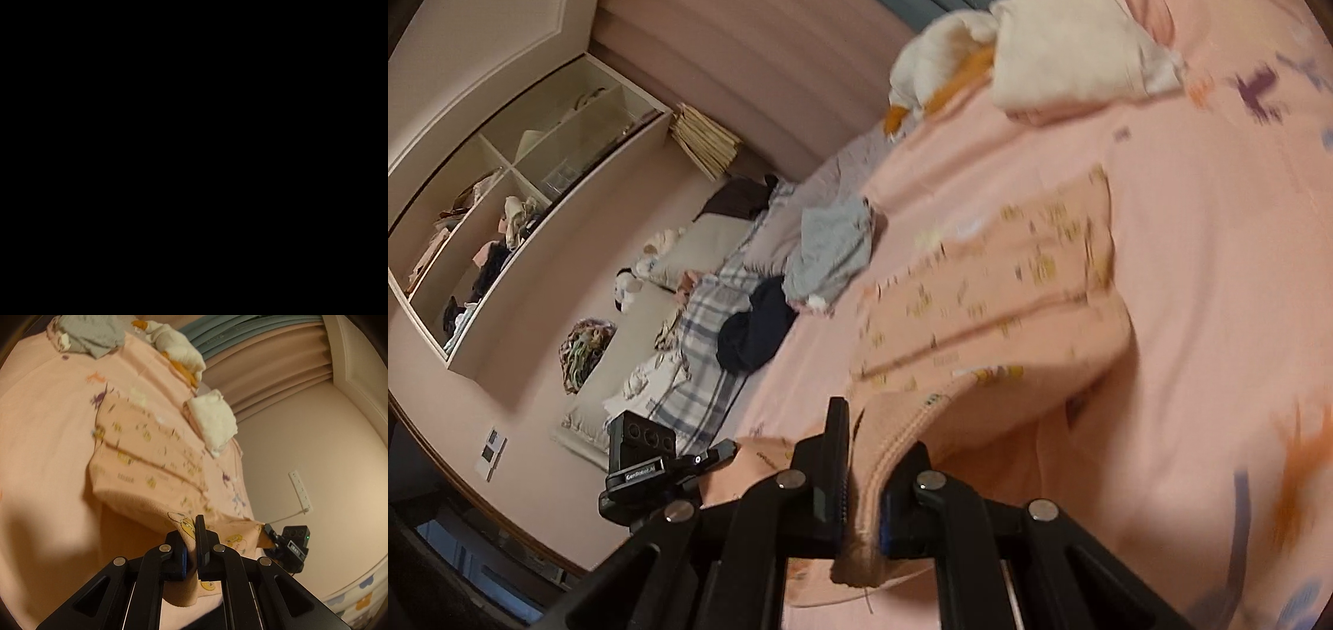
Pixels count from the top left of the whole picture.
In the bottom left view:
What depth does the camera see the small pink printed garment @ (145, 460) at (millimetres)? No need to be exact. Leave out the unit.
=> 288
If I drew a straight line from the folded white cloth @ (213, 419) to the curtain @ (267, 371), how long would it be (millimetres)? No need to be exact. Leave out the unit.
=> 1201
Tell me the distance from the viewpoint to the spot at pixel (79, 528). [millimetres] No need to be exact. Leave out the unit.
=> 129
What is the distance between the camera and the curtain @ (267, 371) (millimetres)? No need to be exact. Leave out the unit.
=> 1093
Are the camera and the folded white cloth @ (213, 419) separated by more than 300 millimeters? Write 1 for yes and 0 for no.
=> 1
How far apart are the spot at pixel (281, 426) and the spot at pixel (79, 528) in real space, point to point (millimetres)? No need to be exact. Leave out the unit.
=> 1745
